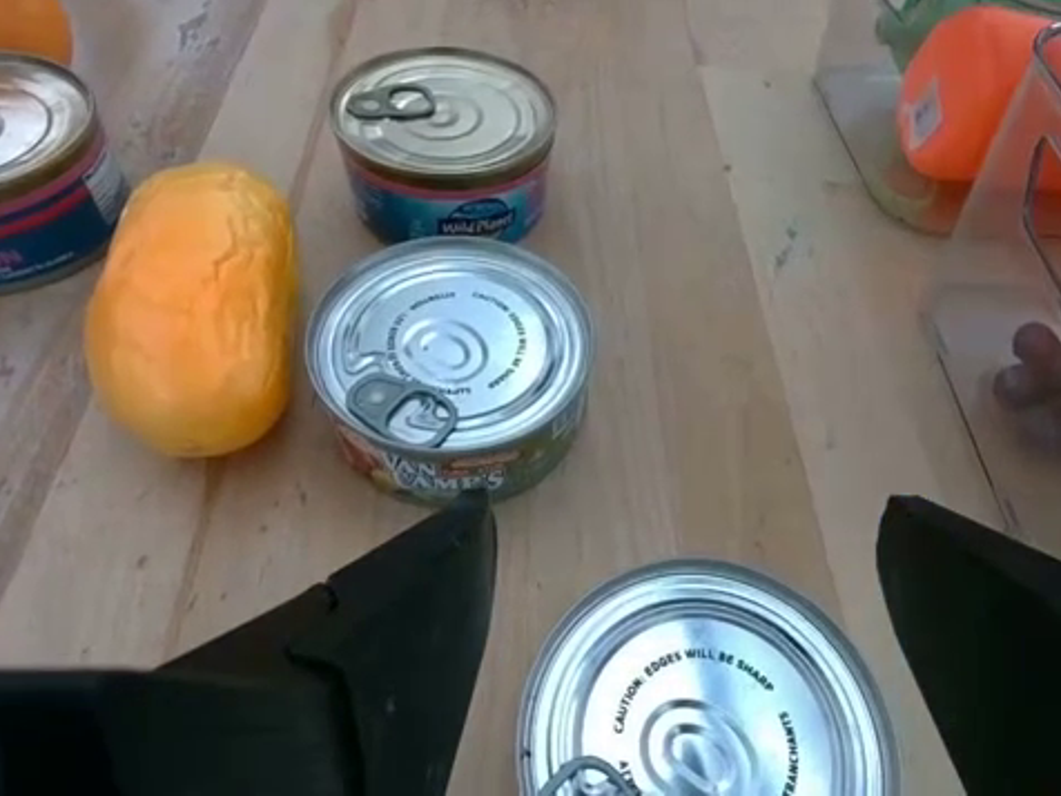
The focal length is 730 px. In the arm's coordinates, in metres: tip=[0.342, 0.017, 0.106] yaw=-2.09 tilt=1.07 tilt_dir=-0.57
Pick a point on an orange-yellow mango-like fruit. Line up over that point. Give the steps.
Orange-yellow mango-like fruit: pixel (192, 308)
Where the gripper would land: (635, 686)
Gap right in the picture ≈ -0.125 m
Gap up in the picture ≈ 0.093 m
Picture right, in the arm's axes = (cos(yaw), sin(yaw)) = (cos(-2.09), sin(-2.09)) = (-0.496, -0.868)
Picture up, in the arm's axes = (-sin(yaw), cos(yaw)) = (0.868, -0.496)
Move = gap right × picture right + gap up × picture up = -0.125 × (-0.496, -0.868) + 0.093 × (0.868, -0.496) = (0.143, 0.062) m
Goal = tip + move = (0.342, 0.017) + (0.143, 0.062) = (0.485, 0.079) m
Distance to move = √(0.143² + 0.062²) = 0.156 m
Lined up already (within 0.02 m)? 0.156 ≥ 0.02, so no
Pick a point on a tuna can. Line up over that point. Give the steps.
Tuna can: pixel (14, 190)
Where the gripper would land: (635, 686)
Gap right in the picture ≈ -0.200 m
Gap up in the picture ≈ 0.145 m
Picture right, in the arm's axes = (cos(yaw), sin(yaw)) = (cos(-2.09), sin(-2.09)) = (-0.496, -0.868)
Picture up, in the arm's axes = (-sin(yaw), cos(yaw)) = (0.868, -0.496)
Move = gap right × picture right + gap up × picture up = -0.200 × (-0.496, -0.868) + 0.145 × (0.868, -0.496) = (0.225, 0.102) m
Goal = tip + move = (0.342, 0.017) + (0.225, 0.102) = (0.567, 0.119) m
Distance to move = √(0.225² + 0.102²) = 0.247 m
Lined up already (within 0.02 m)? 0.247 ≥ 0.02, so no
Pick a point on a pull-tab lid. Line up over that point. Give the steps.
Pull-tab lid: pixel (444, 112)
Where the gripper would land: (635, 686)
Gap right in the picture ≈ -0.071 m
Gap up in the picture ≈ 0.206 m
Picture right, in the arm's axes = (cos(yaw), sin(yaw)) = (cos(-2.09), sin(-2.09)) = (-0.496, -0.868)
Picture up, in the arm's axes = (-sin(yaw), cos(yaw)) = (0.868, -0.496)
Move = gap right × picture right + gap up × picture up = -0.071 × (-0.496, -0.868) + 0.206 × (0.868, -0.496) = (0.214, -0.041) m
Goal = tip + move = (0.342, 0.017) + (0.214, -0.041) = (0.556, -0.024) m
Distance to move = √(0.214² + (-0.041)²) = 0.218 m
Lined up already (within 0.02 m)? 0.218 ≥ 0.02, so no
